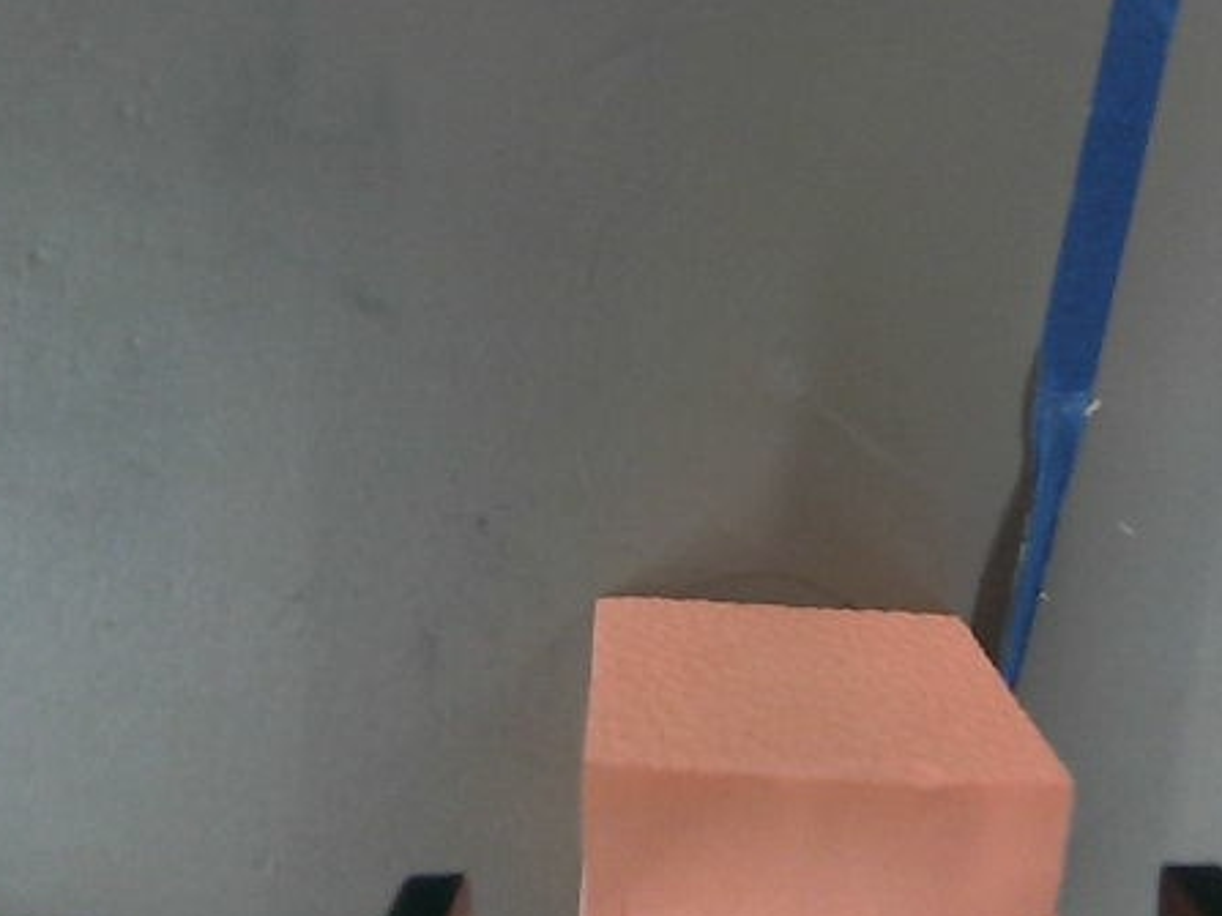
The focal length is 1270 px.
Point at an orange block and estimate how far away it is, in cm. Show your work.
Position in the image: (832, 807)
Edge pixels: (587, 851), (1062, 871)
Span in pixels = sqrt((1062 - 587)**2 + (871 - 851)**2) = 475 px
Physical span ~ 5.7 cm
Distance from the camera = focal length * physical span / span in pixels = 1270 * 5.7 / 475 = 15.2 cm
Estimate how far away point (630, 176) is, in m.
0.19
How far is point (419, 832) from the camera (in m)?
0.21
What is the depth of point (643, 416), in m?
0.20
